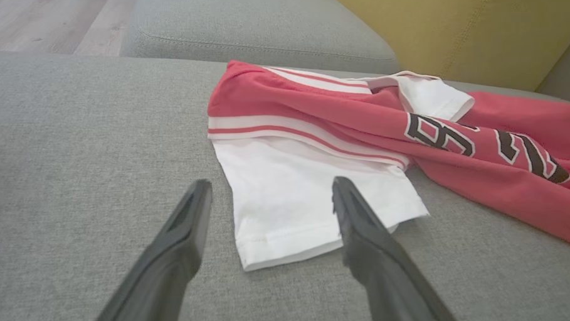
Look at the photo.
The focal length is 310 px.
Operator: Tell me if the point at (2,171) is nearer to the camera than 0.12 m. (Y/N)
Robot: N
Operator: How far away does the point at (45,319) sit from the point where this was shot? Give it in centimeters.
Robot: 12.6 cm
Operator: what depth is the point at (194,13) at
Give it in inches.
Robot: 21.3 in
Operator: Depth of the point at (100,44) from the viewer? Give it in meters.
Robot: 1.129 m
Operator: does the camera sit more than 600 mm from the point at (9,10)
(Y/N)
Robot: Y
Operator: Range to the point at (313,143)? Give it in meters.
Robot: 0.231 m
